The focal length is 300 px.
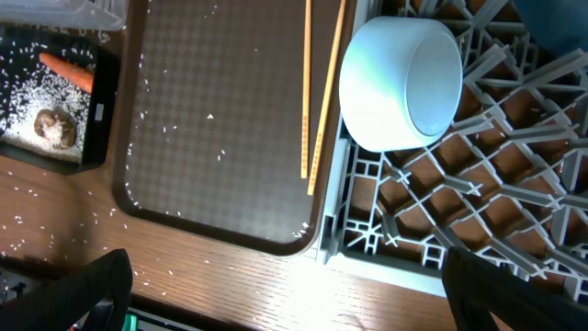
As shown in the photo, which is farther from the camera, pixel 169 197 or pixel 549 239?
pixel 169 197

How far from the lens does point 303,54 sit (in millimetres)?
350

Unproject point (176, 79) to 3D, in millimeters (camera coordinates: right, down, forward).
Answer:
(-152, -112, 395)

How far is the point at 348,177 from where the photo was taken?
325 millimetres

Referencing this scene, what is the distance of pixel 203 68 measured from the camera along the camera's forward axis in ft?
1.261

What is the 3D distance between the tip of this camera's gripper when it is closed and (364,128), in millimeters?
165

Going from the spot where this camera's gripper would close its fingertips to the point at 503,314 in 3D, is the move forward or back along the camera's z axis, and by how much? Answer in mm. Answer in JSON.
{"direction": "back", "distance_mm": 28}

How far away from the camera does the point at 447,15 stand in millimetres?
303

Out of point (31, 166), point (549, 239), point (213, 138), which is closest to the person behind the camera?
point (549, 239)

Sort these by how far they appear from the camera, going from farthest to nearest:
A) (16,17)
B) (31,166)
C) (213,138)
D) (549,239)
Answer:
1. (31,166)
2. (16,17)
3. (213,138)
4. (549,239)

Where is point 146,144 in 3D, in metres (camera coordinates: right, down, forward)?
(-0.199, -0.026, 0.409)

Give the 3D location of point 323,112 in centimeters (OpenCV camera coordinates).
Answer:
(3.8, -5.9, 34.2)

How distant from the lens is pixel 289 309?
365 mm

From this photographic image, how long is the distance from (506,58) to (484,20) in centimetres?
4.2

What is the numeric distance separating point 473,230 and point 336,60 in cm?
23.3

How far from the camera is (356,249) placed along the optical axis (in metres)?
0.331

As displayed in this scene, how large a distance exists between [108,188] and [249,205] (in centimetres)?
21.0

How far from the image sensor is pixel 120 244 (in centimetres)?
42.7

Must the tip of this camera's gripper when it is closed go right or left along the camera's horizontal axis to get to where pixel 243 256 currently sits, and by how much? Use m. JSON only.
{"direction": "left", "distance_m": 0.060}

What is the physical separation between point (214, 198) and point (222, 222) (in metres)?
0.032

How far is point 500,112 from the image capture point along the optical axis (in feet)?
0.924

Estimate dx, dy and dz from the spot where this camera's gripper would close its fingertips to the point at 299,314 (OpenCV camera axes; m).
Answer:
(0.010, 0.149, 0.268)

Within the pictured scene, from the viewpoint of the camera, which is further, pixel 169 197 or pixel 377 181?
pixel 169 197

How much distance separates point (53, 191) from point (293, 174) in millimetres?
384

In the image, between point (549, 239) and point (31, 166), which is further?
point (31, 166)

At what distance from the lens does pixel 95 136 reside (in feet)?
1.325

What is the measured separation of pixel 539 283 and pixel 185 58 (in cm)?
47.5
